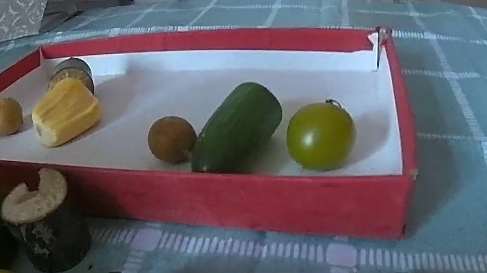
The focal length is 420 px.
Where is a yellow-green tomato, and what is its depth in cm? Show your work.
Location: (320, 128)
Edge pixels: (286, 138), (355, 132)
Apparent span = √((355 - 286)² + (138 - 132)²) = 69 px
Actual span ≈ 3.5 cm
Depth = focal length · actual span / apparent span = 420 · 3.5 / 69 = 21.3 cm
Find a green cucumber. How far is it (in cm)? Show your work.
Location: (244, 123)
Edge pixels: (212, 114), (257, 153)
Apparent span = √((257 - 212)² + (153 - 114)²) = 60 px
Actual span ≈ 3.1 cm
Depth = focal length · actual span / apparent span = 420 · 3.1 / 60 = 21.7 cm
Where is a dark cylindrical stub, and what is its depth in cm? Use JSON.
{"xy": [52, 233], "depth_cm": 16.6}
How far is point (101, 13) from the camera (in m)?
0.574
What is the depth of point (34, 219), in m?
0.158
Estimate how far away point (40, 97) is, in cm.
33.6
